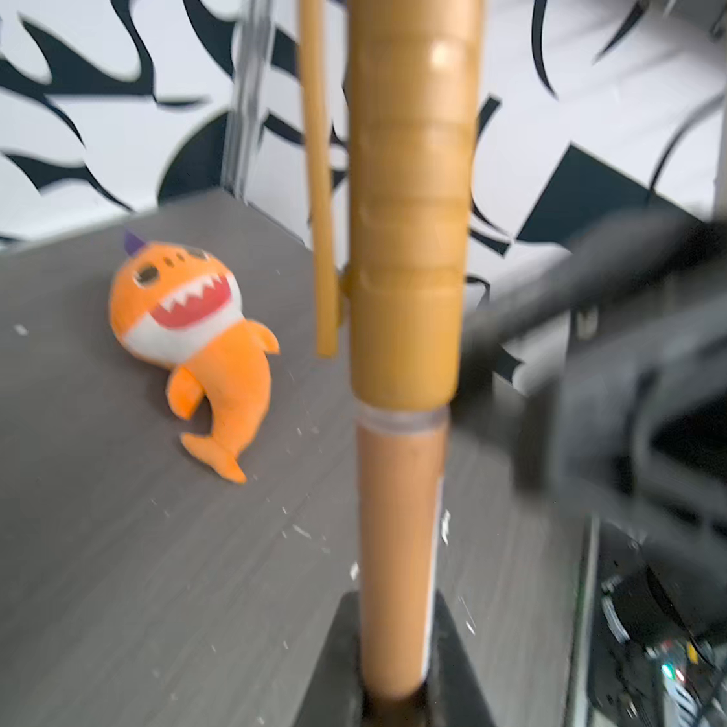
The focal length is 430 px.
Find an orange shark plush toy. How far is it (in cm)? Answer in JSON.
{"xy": [175, 300], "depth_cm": 39.9}
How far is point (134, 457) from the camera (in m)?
0.38
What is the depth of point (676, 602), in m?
0.39
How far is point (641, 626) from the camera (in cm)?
42.0
